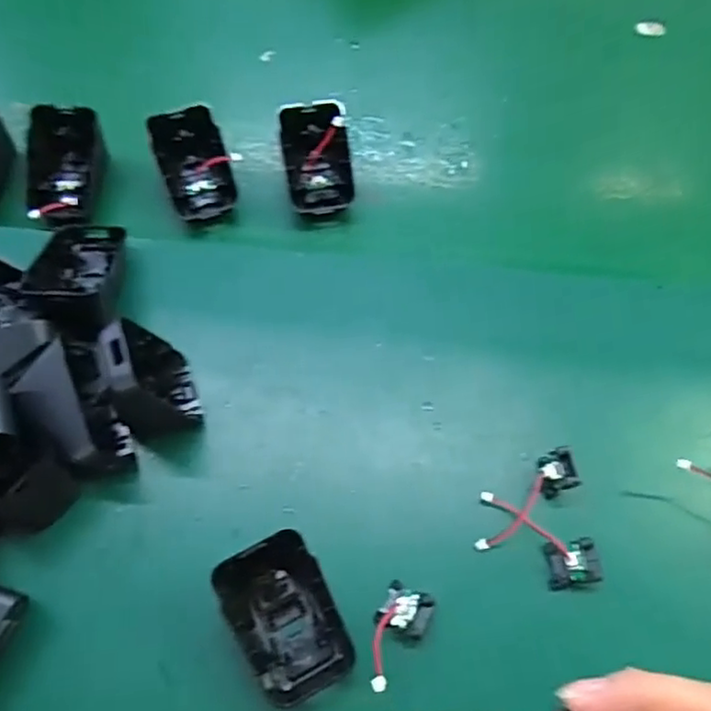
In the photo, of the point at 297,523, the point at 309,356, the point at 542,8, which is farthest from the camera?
the point at 542,8

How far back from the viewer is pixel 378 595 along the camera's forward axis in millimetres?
312

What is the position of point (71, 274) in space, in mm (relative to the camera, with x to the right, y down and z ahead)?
(-167, -48, 377)

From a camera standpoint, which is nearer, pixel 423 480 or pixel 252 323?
pixel 423 480

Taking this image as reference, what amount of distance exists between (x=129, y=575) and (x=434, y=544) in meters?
0.151

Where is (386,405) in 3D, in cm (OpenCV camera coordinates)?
(1.7, 2.7, 34.9)

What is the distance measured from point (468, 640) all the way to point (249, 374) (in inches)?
6.97

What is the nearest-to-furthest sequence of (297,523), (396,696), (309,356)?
(396,696)
(297,523)
(309,356)

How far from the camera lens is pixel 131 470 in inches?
13.25

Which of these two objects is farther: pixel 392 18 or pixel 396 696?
pixel 392 18

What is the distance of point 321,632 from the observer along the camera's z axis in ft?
0.981

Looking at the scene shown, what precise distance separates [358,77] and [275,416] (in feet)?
2.619

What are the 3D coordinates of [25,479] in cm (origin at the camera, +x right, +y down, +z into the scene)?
(-15.1, 5.7, 29.5)

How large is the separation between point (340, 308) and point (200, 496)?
132 mm

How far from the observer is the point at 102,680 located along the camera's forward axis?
0.966ft

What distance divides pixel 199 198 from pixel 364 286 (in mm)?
124

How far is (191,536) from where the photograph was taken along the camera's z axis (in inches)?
12.72

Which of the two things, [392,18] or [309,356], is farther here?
[392,18]

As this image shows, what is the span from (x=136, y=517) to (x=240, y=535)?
0.176 ft

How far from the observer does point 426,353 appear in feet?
1.209

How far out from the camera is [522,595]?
1.031 ft

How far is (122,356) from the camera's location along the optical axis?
0.291 meters

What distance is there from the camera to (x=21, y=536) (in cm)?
32.2
